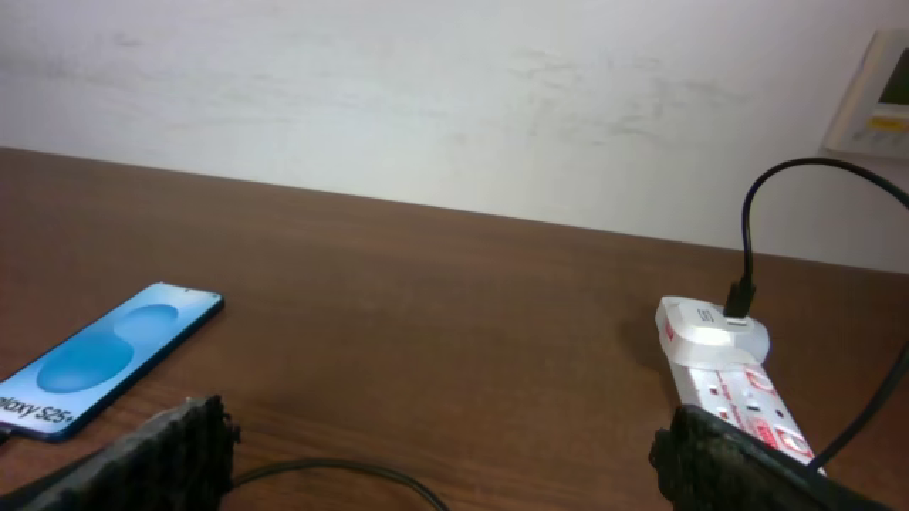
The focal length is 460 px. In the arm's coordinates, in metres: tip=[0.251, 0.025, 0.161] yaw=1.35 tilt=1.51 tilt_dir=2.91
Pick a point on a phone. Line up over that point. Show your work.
Phone: at (61, 389)
Where the gripper would land: below the image
Gap right in the image ≈ -0.245 m
Gap up in the image ≈ 0.153 m
Image right, in the arm's axes = (cos(yaw), sin(yaw)) = (cos(1.35), sin(1.35)) = (0.219, 0.976)
Image up, in the arm's axes = (-sin(yaw), cos(yaw)) = (-0.976, 0.219)
Move = gap right * image right + gap up * image up = -0.245 * (0.219, 0.976) + 0.153 * (-0.976, 0.219) = (-0.203, -0.206) m
Target = tip + move = (0.251, 0.025) + (-0.203, -0.206) = (0.048, -0.181) m
Distance to move = sqrt((-0.203)^2 + (-0.206)^2) = 0.289 m
Lined up to begin with (within 0.02 m)? 0.289 >= 0.02, so no
